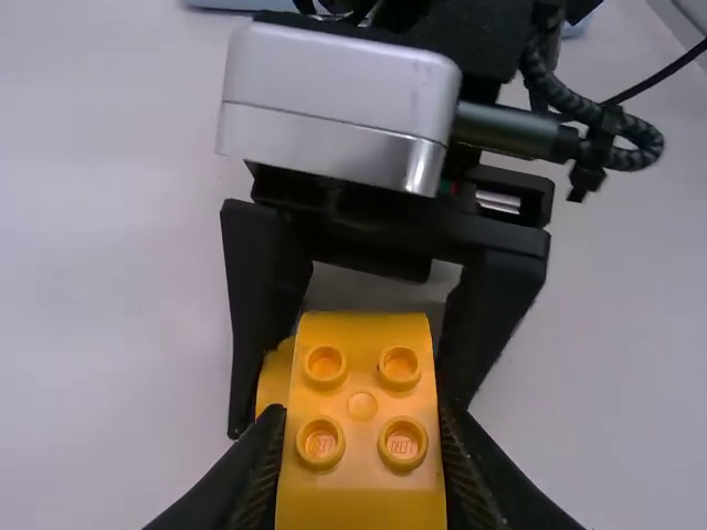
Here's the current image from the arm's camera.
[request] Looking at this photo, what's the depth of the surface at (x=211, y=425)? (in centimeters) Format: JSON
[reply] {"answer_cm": 16}
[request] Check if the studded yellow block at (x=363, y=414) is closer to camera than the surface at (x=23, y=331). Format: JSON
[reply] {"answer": true}
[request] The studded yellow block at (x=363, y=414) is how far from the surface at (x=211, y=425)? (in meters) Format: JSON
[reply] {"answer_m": 0.09}
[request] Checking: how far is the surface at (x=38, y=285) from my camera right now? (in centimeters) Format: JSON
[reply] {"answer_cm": 20}
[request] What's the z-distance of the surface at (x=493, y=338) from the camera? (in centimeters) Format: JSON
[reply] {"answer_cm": 13}
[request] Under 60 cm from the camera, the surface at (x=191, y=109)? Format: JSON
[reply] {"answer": true}
